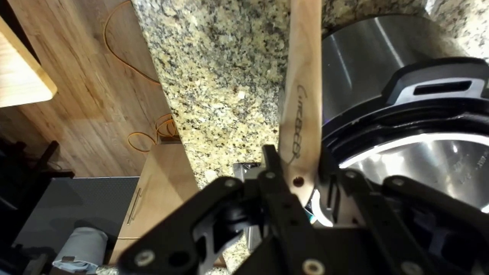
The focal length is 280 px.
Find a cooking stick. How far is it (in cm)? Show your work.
Location: (301, 76)
Opposite edges: (284, 101), (321, 103)
Apparent size = √((321 − 284)² + (103 − 101)²) = 37 px
Physical size ≈ 1.9 cm
Distance from the camera = focal length × physical size / apparent size = 280 × 1.9 / 37 = 14.4 cm
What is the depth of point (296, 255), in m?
0.073
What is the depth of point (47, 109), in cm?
172.6
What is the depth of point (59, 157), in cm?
207.3
